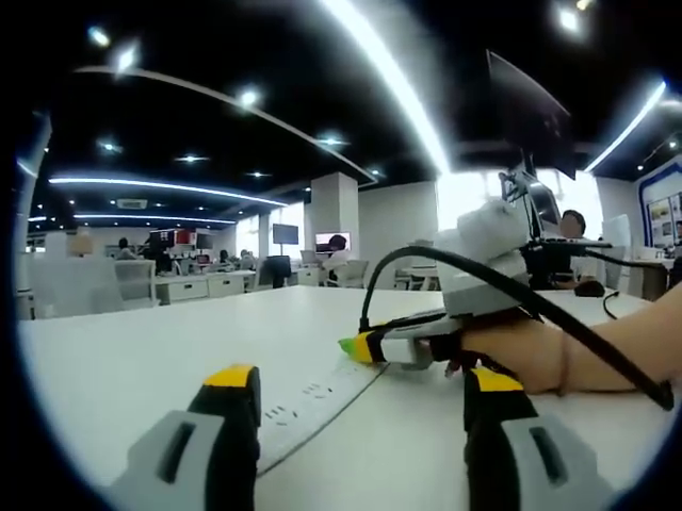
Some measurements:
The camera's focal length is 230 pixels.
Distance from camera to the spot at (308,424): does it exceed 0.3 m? no
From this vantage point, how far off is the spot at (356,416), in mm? approx. 140 mm
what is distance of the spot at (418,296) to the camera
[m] approx. 0.628 m
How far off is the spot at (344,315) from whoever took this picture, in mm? approx. 448 mm
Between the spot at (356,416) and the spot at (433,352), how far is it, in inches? approx. 3.3 in
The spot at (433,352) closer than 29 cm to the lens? yes
